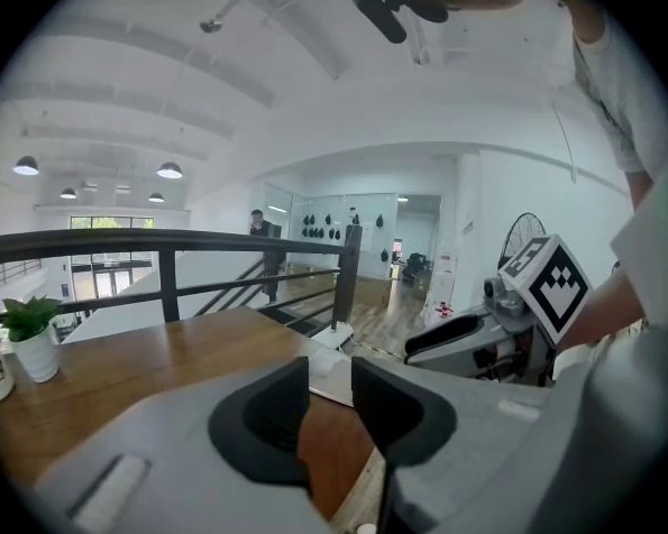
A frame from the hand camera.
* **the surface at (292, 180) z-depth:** 3.91 m
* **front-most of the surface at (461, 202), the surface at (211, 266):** the surface at (211, 266)
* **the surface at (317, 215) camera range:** 4.14 m
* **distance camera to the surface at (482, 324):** 0.14 m
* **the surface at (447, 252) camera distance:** 2.20 m
